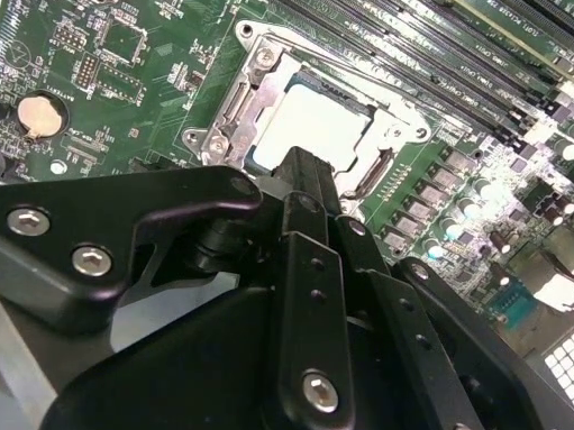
Is it the surface at (520, 148) or the surface at (407, 374) that's farther from the camera?
the surface at (520, 148)
Is it the surface at (118, 136) or the surface at (43, 322) that's farther from the camera?
the surface at (118, 136)
Along the viewing direction, how far away is the surface at (513, 100)?
around 20.6 centimeters
depth from camera for the surface at (451, 99)
around 20.7 centimeters
